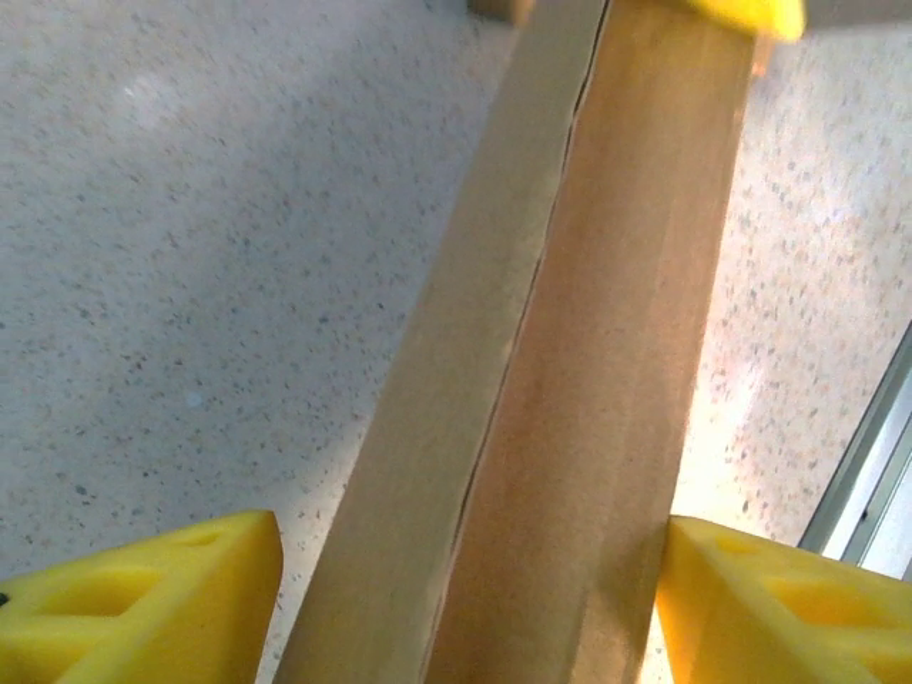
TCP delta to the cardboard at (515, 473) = Right 8 mm; up 16 mm; back 1 mm.
